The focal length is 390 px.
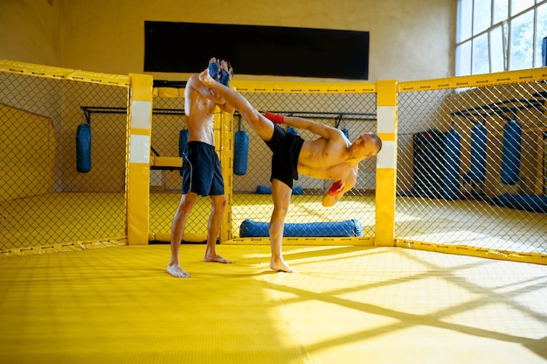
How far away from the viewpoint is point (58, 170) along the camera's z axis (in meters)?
10.7

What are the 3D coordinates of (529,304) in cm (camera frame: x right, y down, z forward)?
(161, 77, 245)

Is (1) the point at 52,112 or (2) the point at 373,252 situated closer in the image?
(2) the point at 373,252

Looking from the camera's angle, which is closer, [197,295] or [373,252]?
[197,295]

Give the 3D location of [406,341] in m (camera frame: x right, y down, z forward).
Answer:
(0.63, 0.76, 1.85)

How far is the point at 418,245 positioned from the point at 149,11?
415 inches

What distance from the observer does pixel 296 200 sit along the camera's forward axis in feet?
30.7

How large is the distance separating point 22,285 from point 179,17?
10425 millimetres

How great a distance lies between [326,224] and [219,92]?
2.15 meters

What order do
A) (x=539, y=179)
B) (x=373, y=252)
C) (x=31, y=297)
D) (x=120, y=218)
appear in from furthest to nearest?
(x=539, y=179) > (x=120, y=218) > (x=373, y=252) > (x=31, y=297)

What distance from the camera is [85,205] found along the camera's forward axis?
767cm

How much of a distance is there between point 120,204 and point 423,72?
9544 mm

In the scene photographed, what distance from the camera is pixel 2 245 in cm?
377

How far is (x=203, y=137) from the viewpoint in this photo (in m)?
3.17

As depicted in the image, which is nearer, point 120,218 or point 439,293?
point 439,293

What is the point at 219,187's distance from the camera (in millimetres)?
3336

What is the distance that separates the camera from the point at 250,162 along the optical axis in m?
11.5

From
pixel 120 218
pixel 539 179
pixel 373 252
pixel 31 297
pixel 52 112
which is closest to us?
pixel 31 297

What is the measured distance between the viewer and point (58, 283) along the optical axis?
8.81 feet

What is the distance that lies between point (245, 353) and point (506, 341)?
126cm

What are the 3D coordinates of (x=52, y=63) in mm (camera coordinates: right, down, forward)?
(-5963, -3200, 10539)

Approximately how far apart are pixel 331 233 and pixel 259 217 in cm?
245

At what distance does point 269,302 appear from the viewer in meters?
2.38
